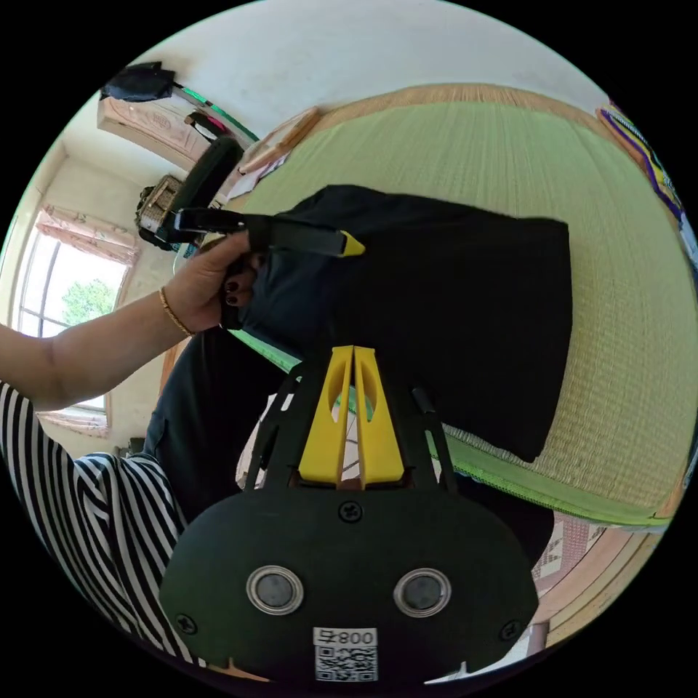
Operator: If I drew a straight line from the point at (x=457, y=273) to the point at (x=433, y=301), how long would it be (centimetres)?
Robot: 3.5
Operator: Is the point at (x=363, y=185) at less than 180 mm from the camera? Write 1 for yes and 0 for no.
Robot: 0
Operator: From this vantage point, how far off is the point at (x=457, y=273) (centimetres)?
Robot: 15.7
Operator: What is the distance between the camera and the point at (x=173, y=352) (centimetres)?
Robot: 210.2
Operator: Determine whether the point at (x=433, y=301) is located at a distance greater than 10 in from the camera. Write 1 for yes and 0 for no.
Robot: 0
